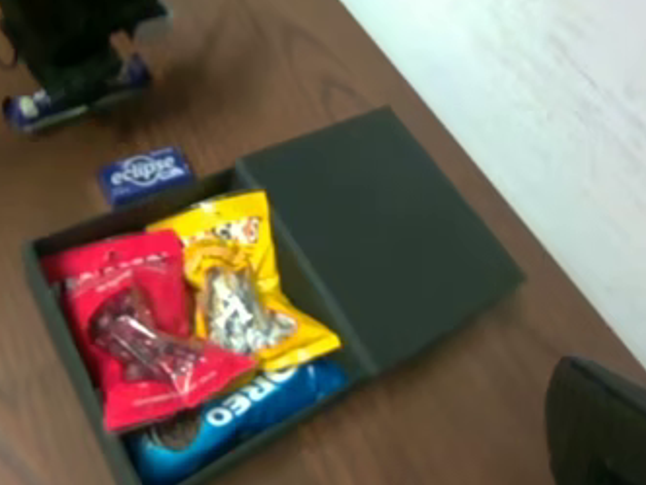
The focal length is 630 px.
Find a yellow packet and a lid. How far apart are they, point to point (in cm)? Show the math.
Yellow packet: at (250, 320), depth ≈ 47.2 cm
Lid: at (415, 269), depth ≈ 51.0 cm
Difference in the image plane ≈ 13.9 cm
Depth difference = 51.0 - 47.2 = 3.8 cm
Straight-line distance = sqrt(difference in the image plane^2 + depth difference^2) = sqrt(13.9^2 + 3.8^2) = 14.4 cm
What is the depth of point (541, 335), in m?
0.600
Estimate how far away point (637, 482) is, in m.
0.073
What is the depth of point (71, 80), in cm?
51.4
